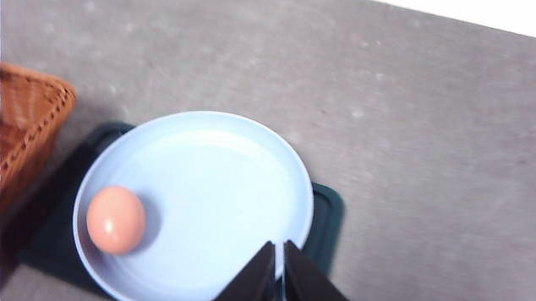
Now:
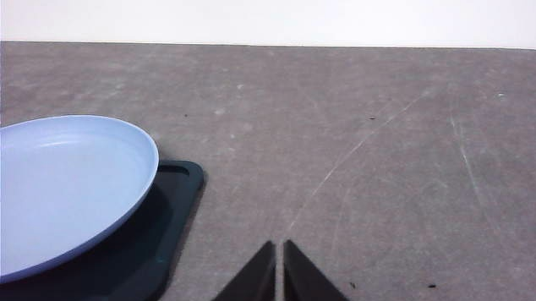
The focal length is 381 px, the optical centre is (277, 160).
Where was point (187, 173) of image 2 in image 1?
[328, 204]
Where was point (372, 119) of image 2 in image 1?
[523, 163]
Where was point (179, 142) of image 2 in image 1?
[318, 151]
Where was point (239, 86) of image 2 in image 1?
[379, 76]
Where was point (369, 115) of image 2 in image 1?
[520, 155]
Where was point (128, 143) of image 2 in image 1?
[280, 160]
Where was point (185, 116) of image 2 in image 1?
[324, 113]
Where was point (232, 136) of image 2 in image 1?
[371, 155]
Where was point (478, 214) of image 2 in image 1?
out of view
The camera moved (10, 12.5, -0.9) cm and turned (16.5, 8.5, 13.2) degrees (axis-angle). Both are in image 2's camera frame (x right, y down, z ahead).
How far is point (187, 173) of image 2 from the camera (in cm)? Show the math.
Match in image 1: (328, 204)
Lens distortion: small
Corrected for the turn = (328, 204) rotated by (-16.5, -8.5, -13.2) degrees = (295, 313)
Shift in y = 313 - 173 = 140 px
Pixels from centre = 313 - 160 = 153 px
Depth = (focal length · move down - pixels from centre · move ahead) / shift = (381 · 12.5 - 153 · (-0.9)) / 140 = (4762.5 - (-137.7)) / 140 = 4900.2 / 140 = 35.0 cm
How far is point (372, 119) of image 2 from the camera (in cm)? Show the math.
Match in image 1: (523, 163)
Lens distortion: small
Corrected for the turn = (523, 163) rotated by (-16.5, -8.5, -13.2) degrees = (461, 222)
Shift in y = 222 - 119 = 103 px
Pixels from centre = 222 - 160 = 62 px
Depth = (focal length · move down - pixels from centre · move ahead) / shift = (381 · 12.5 - 62 · (-0.9)) / 103 = (4762.5 - (-55.8)) / 103 = 4818.3 / 103 = 46.8 cm
